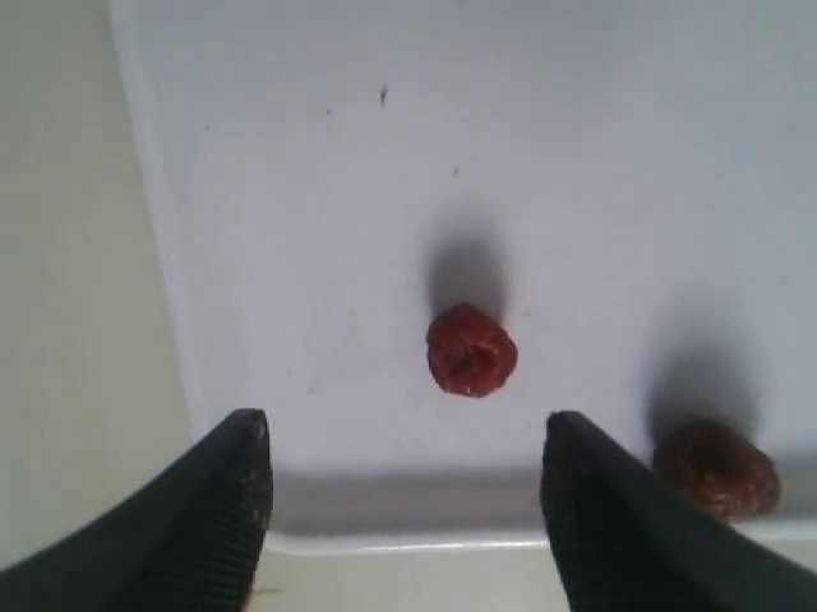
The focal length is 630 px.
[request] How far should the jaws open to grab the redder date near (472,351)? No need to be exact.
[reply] 1 in
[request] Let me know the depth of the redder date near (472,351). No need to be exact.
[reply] 7 in
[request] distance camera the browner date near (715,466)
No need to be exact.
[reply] 6 in
